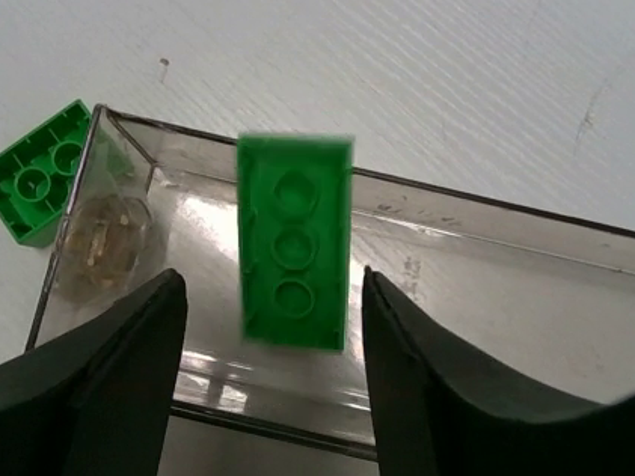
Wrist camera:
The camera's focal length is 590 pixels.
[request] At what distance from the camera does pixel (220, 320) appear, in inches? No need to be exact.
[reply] It's about 9 inches away.
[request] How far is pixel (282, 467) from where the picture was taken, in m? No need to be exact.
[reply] Close to 0.22 meters.
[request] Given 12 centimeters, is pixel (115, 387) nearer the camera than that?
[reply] Yes.
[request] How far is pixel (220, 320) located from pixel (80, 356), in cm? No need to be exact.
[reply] Roughly 14 centimeters.
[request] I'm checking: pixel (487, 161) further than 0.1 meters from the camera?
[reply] Yes.
